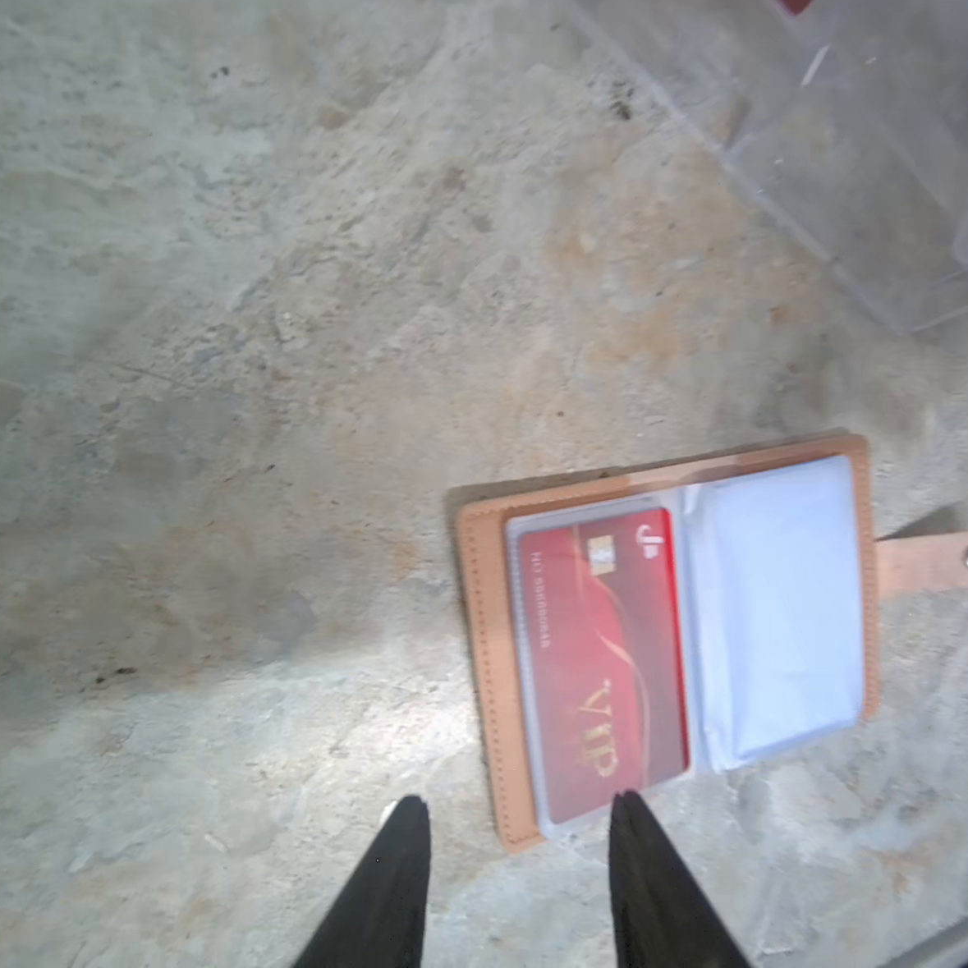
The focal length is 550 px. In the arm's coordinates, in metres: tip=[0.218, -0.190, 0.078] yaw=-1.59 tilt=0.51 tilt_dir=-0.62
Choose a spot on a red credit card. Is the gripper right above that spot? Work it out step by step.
Red credit card: at (598, 657)
Spot straight below the gripper: (435, 672)
Offset right in the picture ≈ 0.054 m
Offset up in the picture ≈ -0.001 m
Picture right, in the arm's axes = (cos(yaw), sin(yaw)) = (cos(-1.59), sin(-1.59)) = (-0.019, -1.000)
Picture up, in the arm's axes = (-sin(yaw), cos(yaw)) = (1.000, -0.019)
Move = offset right × picture right + offset up × picture up = 0.054 × (-0.019, -1.000) + (-0.001) × (1.000, -0.019) = (-0.002, -0.054) m
New position = tip + move = (0.218, -0.190) + (-0.002, -0.054) = (0.216, -0.244) m
Distance to move = √((-0.002)² + (-0.054)²) = 0.054 m
Lined up (within 0.02 m)? 0.054 ≥ 0.02, so no
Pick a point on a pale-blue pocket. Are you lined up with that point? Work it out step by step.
Pale-blue pocket: at (777, 613)
Spot straight below the gripper: (435, 672)
Offset right in the picture ≈ 0.127 m
Offset up in the picture ≈ 0.008 m
Picture right, in the arm's axes = (cos(yaw), sin(yaw)) = (cos(-1.59), sin(-1.59)) = (-0.019, -1.000)
Picture up, in the arm's axes = (-sin(yaw), cos(yaw)) = (1.000, -0.019)
Move = offset right × picture right + offset up × picture up = 0.127 × (-0.019, -1.000) + 0.008 × (1.000, -0.019) = (0.006, -0.127) m
New position = tip + move = (0.218, -0.190) + (0.006, -0.127) = (0.224, -0.317) m
Distance to move = √(0.006² + (-0.127)²) = 0.127 m
Lined up (within 0.02 m)? 0.127 ≥ 0.02, so no
